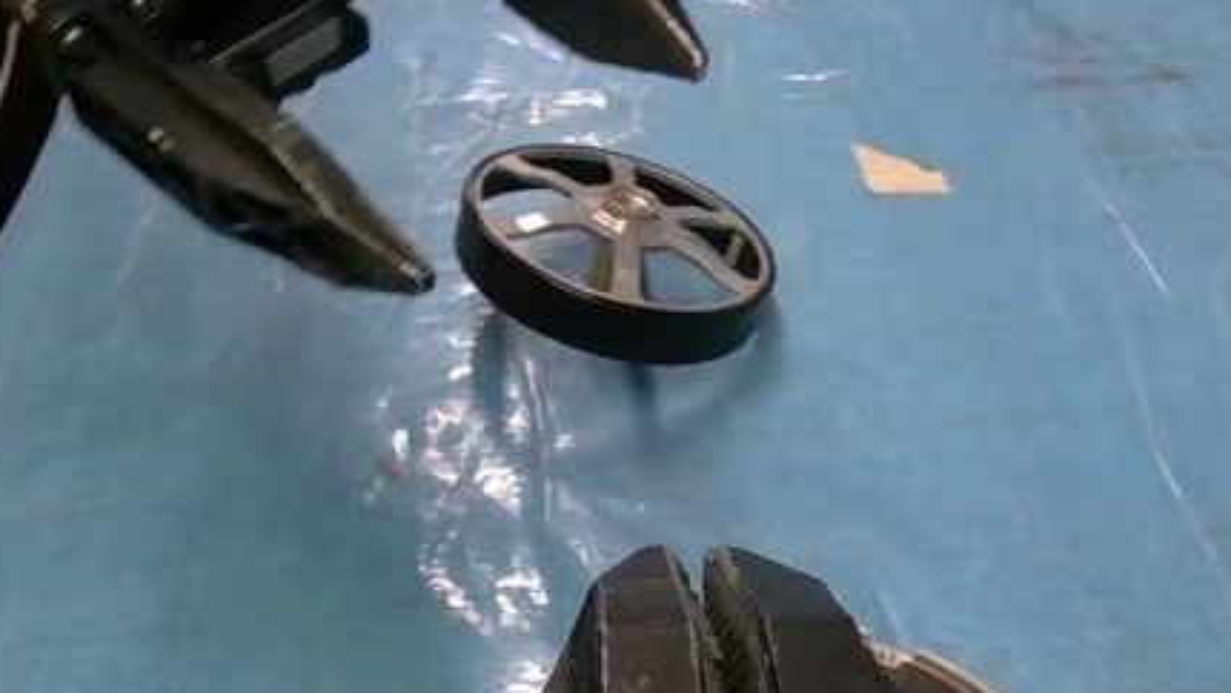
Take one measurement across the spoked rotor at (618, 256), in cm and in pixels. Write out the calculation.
Real size ≈ 7.8 cm
Edges: (463, 212), (768, 300)
Apparent size = sqrt((768 - 463)^2 + (300 - 212)^2) = 317 px
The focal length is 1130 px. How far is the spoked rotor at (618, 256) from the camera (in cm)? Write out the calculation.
Distance from the camera = focal length * real size / apparent size = 1130 * 7.8 / 317 = 27.8 cm
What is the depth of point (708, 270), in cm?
28.2
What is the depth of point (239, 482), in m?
0.268
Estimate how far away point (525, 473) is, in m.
0.266
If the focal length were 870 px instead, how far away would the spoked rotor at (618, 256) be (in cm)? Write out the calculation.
Distance from the camera = focal length * real size / apparent size = 870 * 7.8 / 317 = 21.4 cm
